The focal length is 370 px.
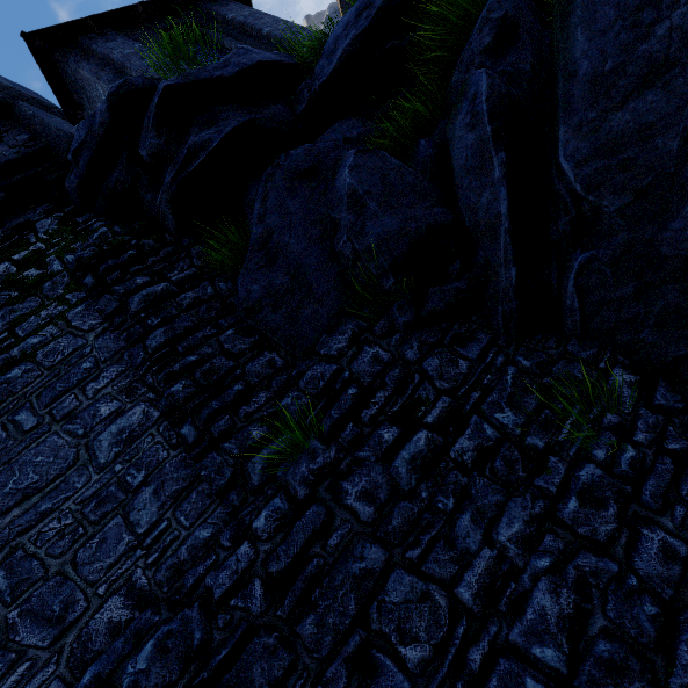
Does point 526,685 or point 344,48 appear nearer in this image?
point 526,685

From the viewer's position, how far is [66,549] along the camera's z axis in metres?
3.66

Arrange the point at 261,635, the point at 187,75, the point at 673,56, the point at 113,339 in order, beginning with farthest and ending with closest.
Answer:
1. the point at 187,75
2. the point at 113,339
3. the point at 673,56
4. the point at 261,635

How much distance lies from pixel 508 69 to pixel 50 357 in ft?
22.5

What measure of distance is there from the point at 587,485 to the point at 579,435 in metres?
0.45

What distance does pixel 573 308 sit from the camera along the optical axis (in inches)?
169

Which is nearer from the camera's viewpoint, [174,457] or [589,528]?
[589,528]

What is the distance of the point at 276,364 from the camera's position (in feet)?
15.3

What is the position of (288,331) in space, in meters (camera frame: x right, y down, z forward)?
(-0.73, -0.16, 4.86)

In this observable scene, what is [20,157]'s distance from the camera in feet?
21.4

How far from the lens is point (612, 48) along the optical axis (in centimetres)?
358

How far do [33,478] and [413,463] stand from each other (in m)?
4.14

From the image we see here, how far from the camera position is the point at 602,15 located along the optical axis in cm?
358

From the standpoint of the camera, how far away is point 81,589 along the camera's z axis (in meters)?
3.49

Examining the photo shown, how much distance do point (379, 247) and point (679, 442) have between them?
3.64 metres

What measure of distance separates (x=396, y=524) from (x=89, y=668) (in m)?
2.86

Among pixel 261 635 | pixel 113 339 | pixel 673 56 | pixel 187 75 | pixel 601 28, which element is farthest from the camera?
pixel 187 75

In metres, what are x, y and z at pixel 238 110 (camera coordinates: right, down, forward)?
(-1.64, -3.62, 5.80)

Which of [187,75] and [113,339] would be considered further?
[187,75]

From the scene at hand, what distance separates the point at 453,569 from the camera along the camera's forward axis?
3.24 metres

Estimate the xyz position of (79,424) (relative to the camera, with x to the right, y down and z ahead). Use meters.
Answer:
(-3.15, 0.96, 4.37)

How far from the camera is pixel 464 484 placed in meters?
3.61

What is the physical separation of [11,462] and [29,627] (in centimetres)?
172
